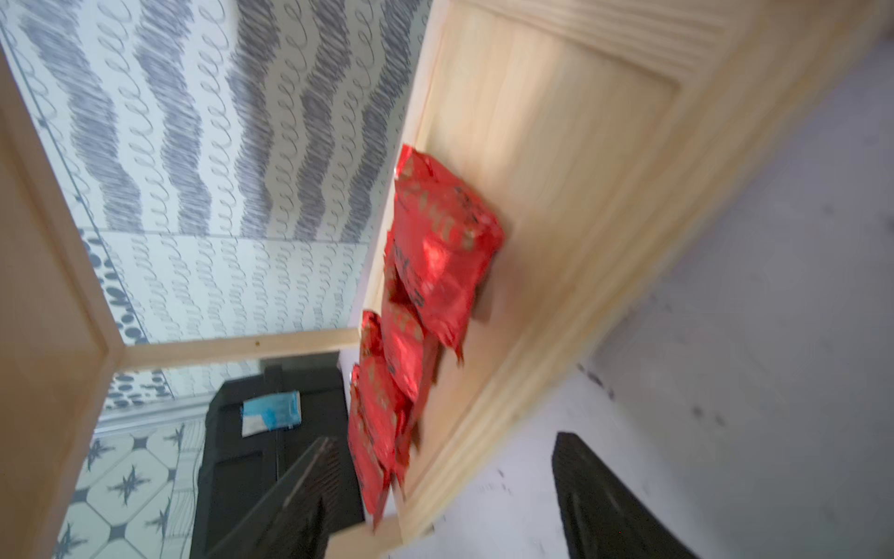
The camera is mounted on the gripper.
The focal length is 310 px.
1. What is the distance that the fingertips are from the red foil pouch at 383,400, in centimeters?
8.9 centimetres.
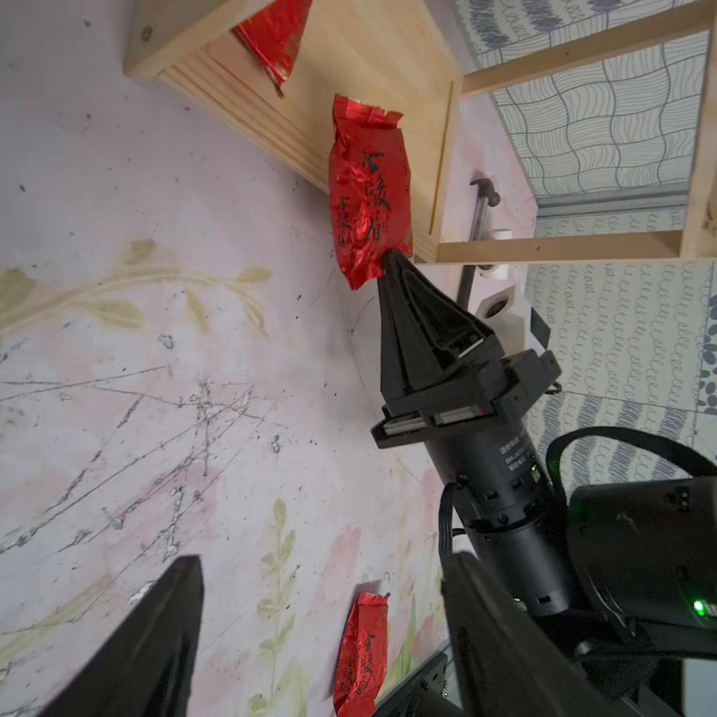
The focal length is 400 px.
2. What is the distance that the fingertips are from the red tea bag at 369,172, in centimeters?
18.7 centimetres.
